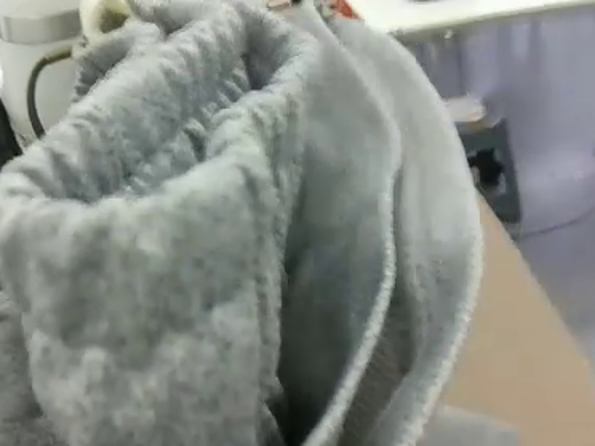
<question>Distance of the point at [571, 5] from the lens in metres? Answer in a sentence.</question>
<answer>In this image, the depth of the point at [571, 5] is roughly 1.51 m.</answer>
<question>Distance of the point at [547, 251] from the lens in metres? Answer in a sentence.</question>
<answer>In this image, the depth of the point at [547, 251] is roughly 1.90 m.</answer>
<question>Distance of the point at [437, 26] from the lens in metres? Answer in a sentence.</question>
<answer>In this image, the depth of the point at [437, 26] is roughly 1.54 m.</answer>
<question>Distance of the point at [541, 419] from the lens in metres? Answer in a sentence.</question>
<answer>In this image, the depth of the point at [541, 419] is roughly 0.50 m.</answer>
